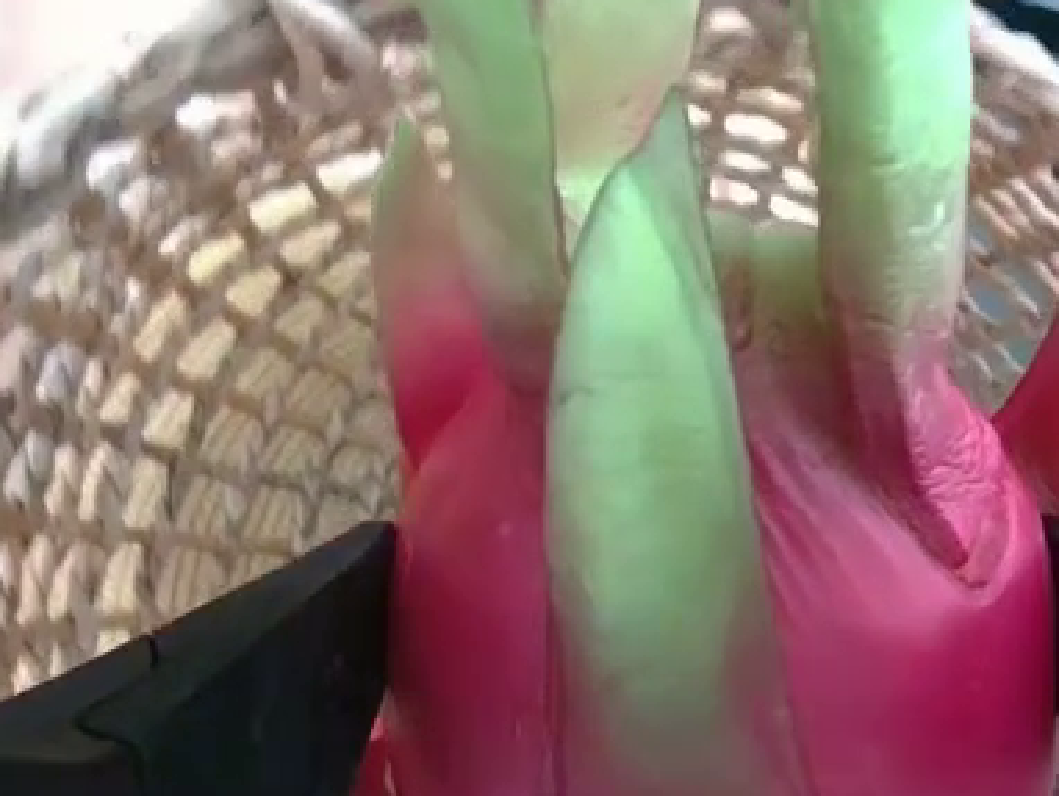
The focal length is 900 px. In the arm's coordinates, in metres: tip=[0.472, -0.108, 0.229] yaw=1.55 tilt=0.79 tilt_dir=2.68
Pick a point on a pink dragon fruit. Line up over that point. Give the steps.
Pink dragon fruit: pixel (697, 589)
Going straight down, the gripper lands at: (706, 562)
Offset right in the image ~ -0.015 m
Offset up in the image ~ -0.008 m
Image right, in the arm's axes = (cos(yaw), sin(yaw)) = (cos(1.55), sin(1.55)) = (0.021, 1.000)
Image up, in the arm's axes = (-sin(yaw), cos(yaw)) = (-1.000, 0.021)
Move = offset right * image right + offset up * image up = -0.015 * (0.021, 1.000) + (-0.008) * (-1.000, 0.021) = (0.008, -0.015) m
New position = tip + move = (0.472, -0.108) + (0.008, -0.015) = (0.480, -0.123) m
Distance to move = sqrt(0.008**2 + (-0.015)**2) = 0.017 m
Lined up before moving (within 0.02 m)? 0.017 < 0.02, so yes
